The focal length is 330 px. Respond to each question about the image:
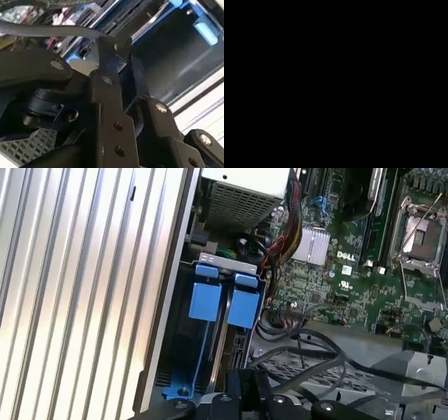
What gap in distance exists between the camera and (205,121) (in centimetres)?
39.9

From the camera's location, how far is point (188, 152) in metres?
0.099

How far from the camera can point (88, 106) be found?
104mm

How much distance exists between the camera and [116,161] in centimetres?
8.1

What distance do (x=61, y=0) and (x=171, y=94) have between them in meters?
0.095

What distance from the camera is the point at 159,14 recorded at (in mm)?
204

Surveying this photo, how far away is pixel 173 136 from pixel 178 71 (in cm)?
13.3

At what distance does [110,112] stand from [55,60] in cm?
3.0

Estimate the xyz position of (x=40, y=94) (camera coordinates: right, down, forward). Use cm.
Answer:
(-2.3, 0.3, 10.4)

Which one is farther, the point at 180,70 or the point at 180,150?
the point at 180,70

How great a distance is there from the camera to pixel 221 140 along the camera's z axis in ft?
1.332

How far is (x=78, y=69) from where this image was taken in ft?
0.407

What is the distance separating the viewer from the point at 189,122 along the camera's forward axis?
0.404 meters

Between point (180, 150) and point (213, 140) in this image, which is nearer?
point (180, 150)

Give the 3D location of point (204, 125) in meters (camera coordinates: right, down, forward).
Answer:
(0.112, 0.050, 0.401)

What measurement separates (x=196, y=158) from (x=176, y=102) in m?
0.106

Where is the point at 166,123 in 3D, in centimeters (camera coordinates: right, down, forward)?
(1.9, 1.4, 11.8)

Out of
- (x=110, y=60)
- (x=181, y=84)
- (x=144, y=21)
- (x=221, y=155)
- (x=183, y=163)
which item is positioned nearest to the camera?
(x=183, y=163)

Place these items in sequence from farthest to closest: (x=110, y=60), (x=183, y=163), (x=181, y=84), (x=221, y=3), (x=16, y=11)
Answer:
1. (x=16, y=11)
2. (x=181, y=84)
3. (x=221, y=3)
4. (x=110, y=60)
5. (x=183, y=163)

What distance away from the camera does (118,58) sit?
0.475 ft

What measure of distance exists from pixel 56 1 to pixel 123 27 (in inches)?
1.77
